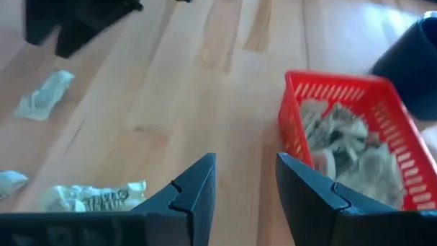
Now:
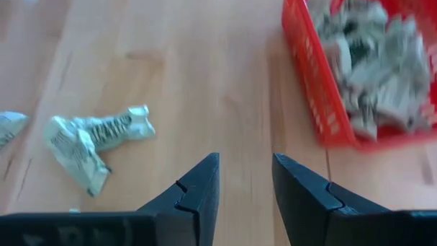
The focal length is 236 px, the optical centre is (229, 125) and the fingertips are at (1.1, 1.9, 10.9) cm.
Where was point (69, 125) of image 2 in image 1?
[68, 195]
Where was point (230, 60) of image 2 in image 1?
[229, 144]
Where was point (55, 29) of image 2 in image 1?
[76, 96]
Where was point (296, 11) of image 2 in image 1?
[289, 111]
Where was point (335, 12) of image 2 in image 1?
[325, 119]
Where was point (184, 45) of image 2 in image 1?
[189, 124]
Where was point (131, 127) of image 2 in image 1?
[126, 202]
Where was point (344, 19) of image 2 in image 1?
[332, 126]
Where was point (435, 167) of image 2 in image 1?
out of view
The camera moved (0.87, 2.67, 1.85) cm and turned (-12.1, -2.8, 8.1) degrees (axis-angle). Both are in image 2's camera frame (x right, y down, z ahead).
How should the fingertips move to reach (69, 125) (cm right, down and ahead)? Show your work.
Match in image 1: (68, 195)
Lens distortion: small
Without the rotation = (68, 195) rotated by (12.1, 2.8, -8.1) degrees = (98, 161)
Parallax in y = 161 - 125 = 36 px
Pixels from centre = 161 - 125 = 36 px
Depth = (focal length · move down - pixels from centre · move ahead) / parallax = (236 · 2.67 - 36 · 1.85) / 36 = (630.12 - 66.6) / 36 = 563.52 / 36 = 15.7 cm
Right of the camera = (x - centre x) · depth / focal length = (69 - 229) · 15.7 / 236 = -10.6 cm
Down from the camera = (y - centre y) · depth / focal length = (125 - 125) · 15.7 / 236 = 0.0 cm
Offset = (right, down, depth) - fingertips = (-10.6, 0.0, 15.7) - (1.1, 1.9, 10.9) = (-11.7, -1.9, 4.8) cm
Between the fingers? no
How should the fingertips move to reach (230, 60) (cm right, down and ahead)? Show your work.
Match in image 1: (229, 144)
Lens distortion: small
Without the rotation = (229, 144) rotated by (12.1, 2.8, -8.1) degrees = (240, 93)
Parallax in y = 93 - 60 = 33 px
Pixels from centre = 93 - 125 = -32 px
Depth = (focal length · move down - pixels from centre · move ahead) / parallax = (236 · 2.67 - (-32) · 1.85) / 33 = (630.12 - (-59.2)) / 33 = 689.32 / 33 = 20.9 cm
Right of the camera = (x - centre x) · depth / focal length = (230 - 229) · 20.9 / 236 = 0.1 cm
Down from the camera = (y - centre y) · depth / focal length = (60 - 125) · 20.9 / 236 = -5.8 cm
Offset = (right, down, depth) - fingertips = (0.1, -5.8, 20.9) - (1.1, 1.9, 10.9) = (-1.0, -7.7, 10.0) cm
Between the fingers? no
